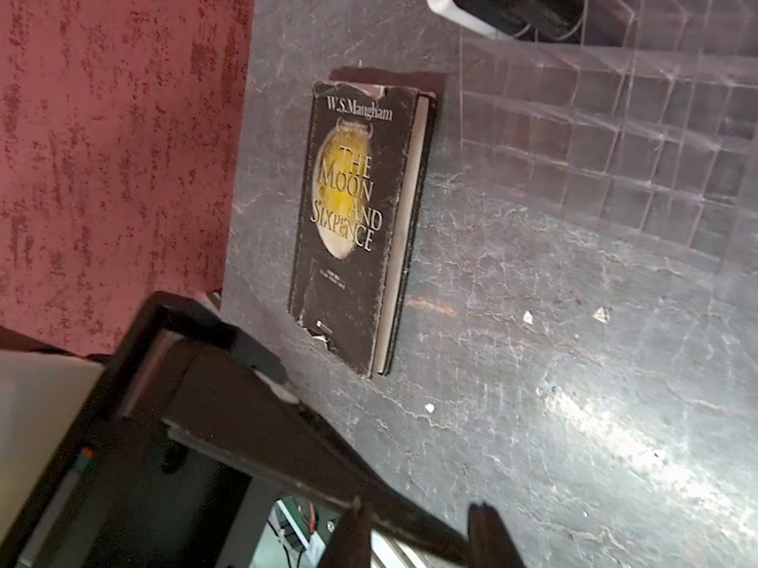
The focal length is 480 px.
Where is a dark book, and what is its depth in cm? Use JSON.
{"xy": [367, 122], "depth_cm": 38.6}
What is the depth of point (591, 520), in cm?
27.6
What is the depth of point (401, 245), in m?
0.371
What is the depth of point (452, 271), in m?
0.348
